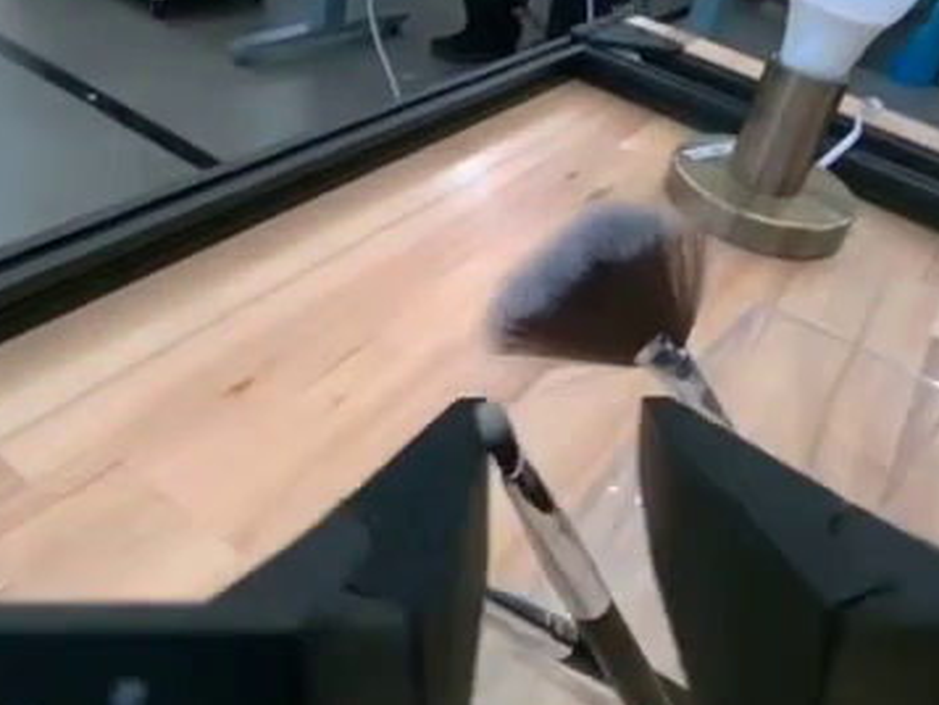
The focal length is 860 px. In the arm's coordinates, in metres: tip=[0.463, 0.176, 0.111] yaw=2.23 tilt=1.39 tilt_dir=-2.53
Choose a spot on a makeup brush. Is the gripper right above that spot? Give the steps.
Makeup brush: at (595, 303)
Where the gripper would land: below the image
Offset right in the image ≈ 0.008 m
Offset up in the image ≈ 0.039 m
Image right, in the arm's axes = (cos(yaw), sin(yaw)) = (cos(2.23), sin(2.23)) = (-0.612, 0.790)
Image up, in the arm's axes = (-sin(yaw), cos(yaw)) = (-0.790, -0.612)
Move = offset right · image right + offset up · image up = 0.008 · (-0.612, 0.790) + 0.039 · (-0.790, -0.612) = (-0.036, -0.018) m
Target = tip + move = (0.463, 0.176) + (-0.036, -0.018) = (0.427, 0.158) m
Distance to move = √((-0.036)² + (-0.018)²) = 0.040 m
Lined up (within 0.02 m)? 0.040 ≥ 0.02, so no
